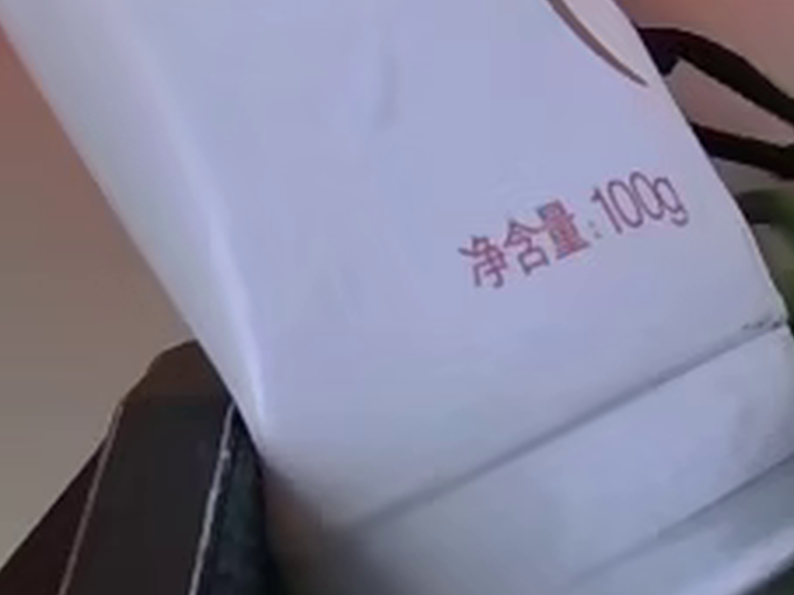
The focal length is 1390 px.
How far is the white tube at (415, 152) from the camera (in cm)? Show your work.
Actual size: about 3.6 cm
Endpoints: (157, 273), (642, 47)
Size in pixels = sqrt((642 - 157)^2 + (273 - 47)^2) = 535 px
Depth = focal length * actual size / size in pixels = 1390 * 3.6 / 535 = 9.4 cm
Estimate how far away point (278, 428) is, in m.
0.078
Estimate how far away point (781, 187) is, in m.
0.123
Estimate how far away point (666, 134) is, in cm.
9.1
